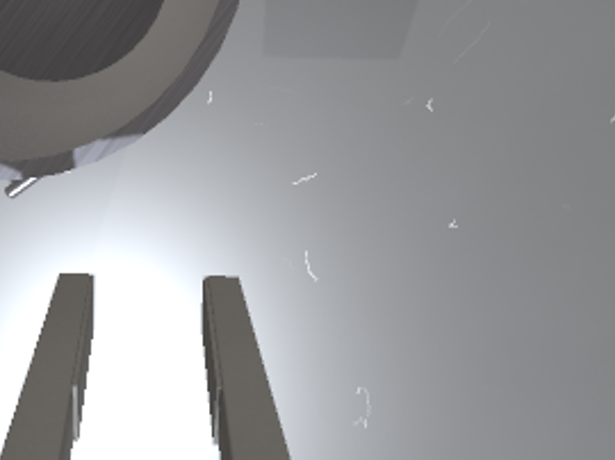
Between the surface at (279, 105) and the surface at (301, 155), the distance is 1.7cm.
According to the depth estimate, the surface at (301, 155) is 21.6cm from the camera.
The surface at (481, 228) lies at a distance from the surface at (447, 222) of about 1.2cm.
